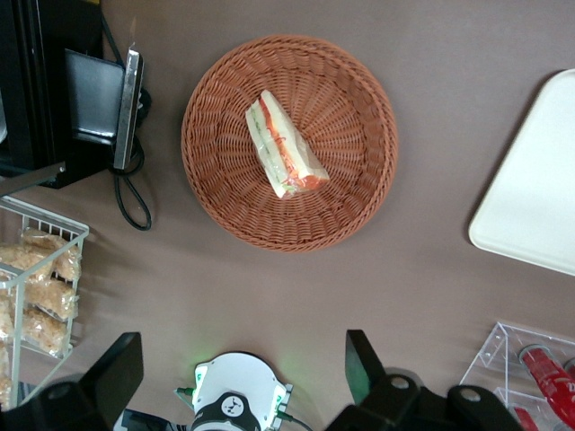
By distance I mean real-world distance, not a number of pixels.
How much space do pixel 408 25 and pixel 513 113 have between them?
186mm

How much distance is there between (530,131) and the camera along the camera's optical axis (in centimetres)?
47.3

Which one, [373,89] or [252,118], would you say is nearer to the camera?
[373,89]

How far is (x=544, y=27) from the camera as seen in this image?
42.9cm

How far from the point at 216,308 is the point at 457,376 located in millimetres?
477

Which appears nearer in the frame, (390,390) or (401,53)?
(390,390)

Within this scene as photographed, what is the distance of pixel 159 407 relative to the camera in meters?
0.79

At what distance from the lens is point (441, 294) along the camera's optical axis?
23.31 inches

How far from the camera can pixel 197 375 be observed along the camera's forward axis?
705mm

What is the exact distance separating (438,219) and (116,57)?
1.752ft

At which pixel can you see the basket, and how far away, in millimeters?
[212, 192], 520 millimeters

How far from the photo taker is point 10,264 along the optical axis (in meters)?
0.57

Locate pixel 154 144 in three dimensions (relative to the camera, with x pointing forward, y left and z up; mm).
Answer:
(544, 213, 119)

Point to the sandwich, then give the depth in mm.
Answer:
[285, 145], 420 mm

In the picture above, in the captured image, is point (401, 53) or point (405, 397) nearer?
point (405, 397)

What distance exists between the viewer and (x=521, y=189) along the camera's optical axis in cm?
50.4

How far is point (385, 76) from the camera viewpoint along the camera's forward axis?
0.47 m

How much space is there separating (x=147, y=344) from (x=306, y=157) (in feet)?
1.77

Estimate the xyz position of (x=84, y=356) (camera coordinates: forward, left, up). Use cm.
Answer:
(75.3, 44.9, -29.8)
